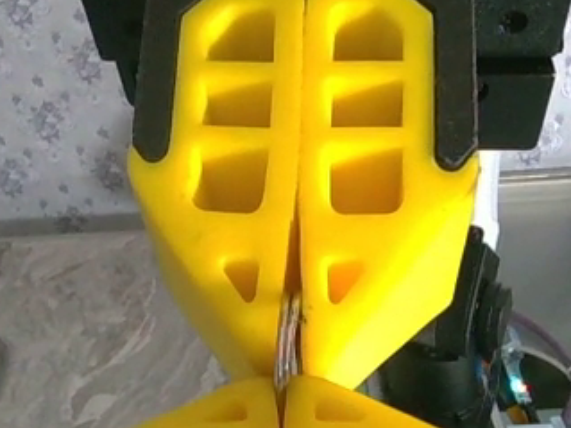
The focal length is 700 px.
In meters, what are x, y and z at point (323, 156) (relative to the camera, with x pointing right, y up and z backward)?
(0.005, 0.008, -0.101)

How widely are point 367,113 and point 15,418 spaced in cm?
49.8

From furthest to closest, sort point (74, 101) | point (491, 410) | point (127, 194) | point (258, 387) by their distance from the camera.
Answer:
point (127, 194) > point (74, 101) > point (491, 410) > point (258, 387)

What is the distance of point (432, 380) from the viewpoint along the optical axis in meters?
0.459

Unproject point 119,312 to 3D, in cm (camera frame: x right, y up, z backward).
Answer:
(-14.6, -8.6, -62.1)

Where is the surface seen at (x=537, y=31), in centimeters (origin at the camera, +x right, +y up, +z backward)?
(5.2, 3.8, -14.3)

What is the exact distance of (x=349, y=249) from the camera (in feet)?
0.317

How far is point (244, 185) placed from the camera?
10.6 cm

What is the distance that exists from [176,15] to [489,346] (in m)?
0.367

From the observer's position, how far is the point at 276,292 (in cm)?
9.5

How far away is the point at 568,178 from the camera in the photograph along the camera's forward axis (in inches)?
29.76

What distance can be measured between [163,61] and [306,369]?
0.051 meters

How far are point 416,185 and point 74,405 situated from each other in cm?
49.3

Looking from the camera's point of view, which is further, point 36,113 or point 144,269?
point 36,113

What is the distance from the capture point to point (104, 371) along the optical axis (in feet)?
1.845

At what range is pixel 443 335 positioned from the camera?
0.422 meters

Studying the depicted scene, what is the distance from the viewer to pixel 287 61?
10.6 cm

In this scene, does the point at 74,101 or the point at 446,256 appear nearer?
the point at 446,256

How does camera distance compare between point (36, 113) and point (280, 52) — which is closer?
point (280, 52)

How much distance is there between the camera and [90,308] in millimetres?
628

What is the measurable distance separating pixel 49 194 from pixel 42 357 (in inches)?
10.51

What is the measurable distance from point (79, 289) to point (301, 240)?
0.590m

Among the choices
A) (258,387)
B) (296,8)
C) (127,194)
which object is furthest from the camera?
(127,194)
